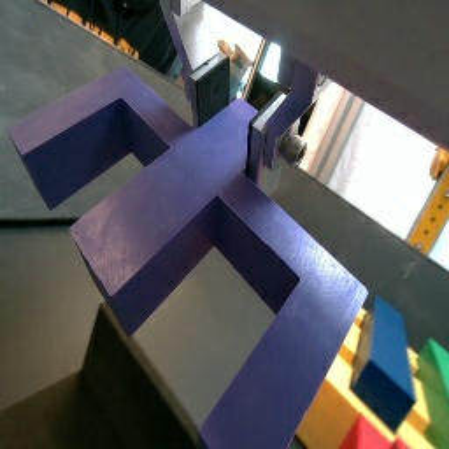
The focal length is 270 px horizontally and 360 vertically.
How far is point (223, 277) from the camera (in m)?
0.397
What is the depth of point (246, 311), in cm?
36.0
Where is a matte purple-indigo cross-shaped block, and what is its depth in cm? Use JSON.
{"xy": [146, 237], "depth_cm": 14.2}
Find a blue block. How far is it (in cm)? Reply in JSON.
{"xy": [383, 376], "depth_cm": 21.5}
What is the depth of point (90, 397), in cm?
17.3
